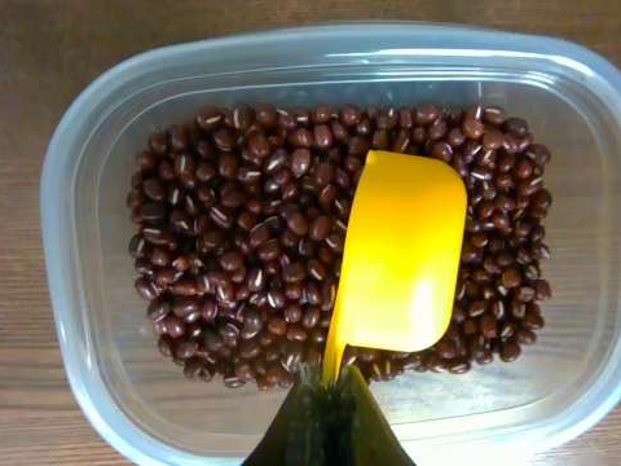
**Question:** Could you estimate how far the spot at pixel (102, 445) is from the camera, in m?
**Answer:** 0.19 m

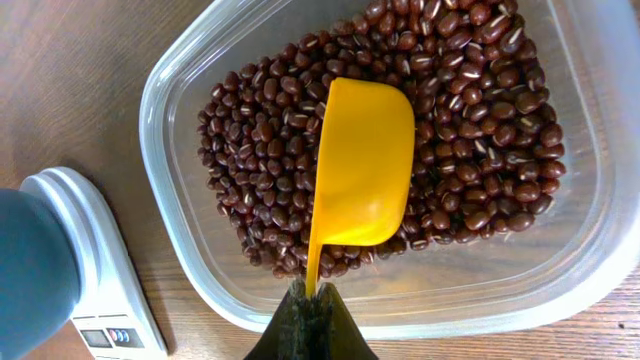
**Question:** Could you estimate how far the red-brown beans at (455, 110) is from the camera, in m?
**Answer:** 0.11 m

